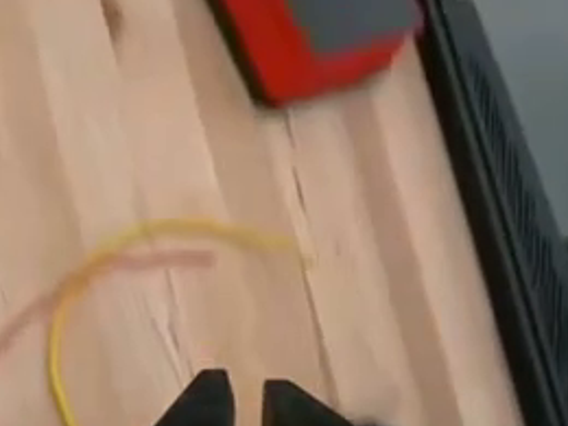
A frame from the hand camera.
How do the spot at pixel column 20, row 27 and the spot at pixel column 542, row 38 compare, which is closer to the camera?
The spot at pixel column 20, row 27 sits closer.
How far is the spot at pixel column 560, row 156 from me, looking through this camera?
Roughly 1819 millimetres.
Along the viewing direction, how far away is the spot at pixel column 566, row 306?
Around 789 millimetres.
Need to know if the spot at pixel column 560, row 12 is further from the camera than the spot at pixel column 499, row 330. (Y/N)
Y
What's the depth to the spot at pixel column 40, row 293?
It's roughly 342 millimetres from the lens.
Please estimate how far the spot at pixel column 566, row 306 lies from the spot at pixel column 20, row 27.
It comes to 634 millimetres.
